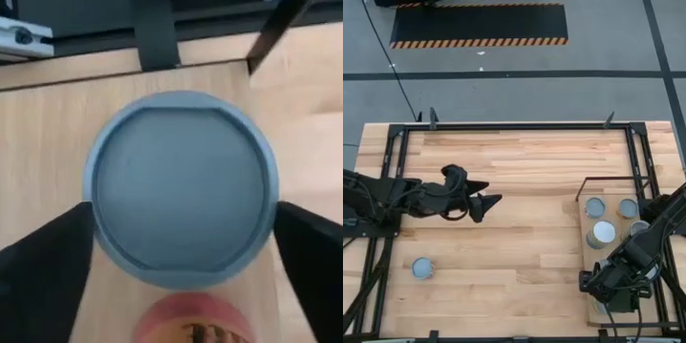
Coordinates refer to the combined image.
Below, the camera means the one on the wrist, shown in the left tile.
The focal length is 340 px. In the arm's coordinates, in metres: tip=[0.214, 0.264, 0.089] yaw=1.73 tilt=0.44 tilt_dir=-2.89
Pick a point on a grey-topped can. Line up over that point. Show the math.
Grey-topped can: at (180, 188)
Spot straight below the gripper: (189, 214)
Offset right in the picture ≈ -0.003 m
Offset up in the picture ≈ 0.009 m
Picture right, in the arm's axes = (cos(yaw), sin(yaw)) = (cos(1.73), sin(1.73)) = (-0.159, 0.987)
Picture up, in the arm's axes = (-sin(yaw), cos(yaw)) = (-0.987, -0.159)
Move = offset right × picture right + offset up × picture up = -0.003 × (-0.159, 0.987) + 0.009 × (-0.987, -0.159) = (-0.008, -0.004) m
Target = tip + move = (0.214, 0.264) + (-0.008, -0.004) = (0.206, 0.260) m
Length of the move = √((-0.008)² + (-0.004)²) = 0.009 m
Lined up before moving (within 0.02 m)? 0.009 < 0.02, so yes
